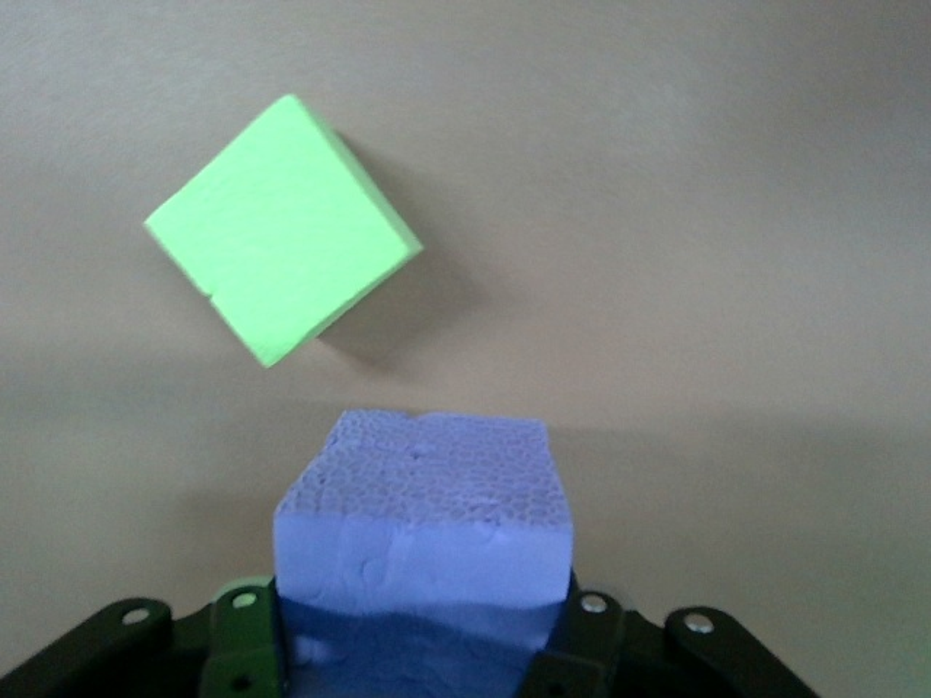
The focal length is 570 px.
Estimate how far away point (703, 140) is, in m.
0.220
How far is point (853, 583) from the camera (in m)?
0.257
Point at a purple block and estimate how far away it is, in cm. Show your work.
Location: (425, 530)
Edge pixels: (275, 554), (570, 554)
Apparent size = 570 − 275 = 295 px
True size ≈ 5.8 cm
Distance = focal length × true size ÷ apparent size = 570 × 5.8 ÷ 295 = 11.2 cm
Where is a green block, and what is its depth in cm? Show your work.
Location: (282, 231)
Edge pixels: (218, 154), (348, 307)
Apparent size = √((348 − 218)² + (307 − 154)²) = 201 px
True size ≈ 5.7 cm
Distance = focal length × true size ÷ apparent size = 570 × 5.7 ÷ 201 = 16.2 cm
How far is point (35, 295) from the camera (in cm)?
23.2
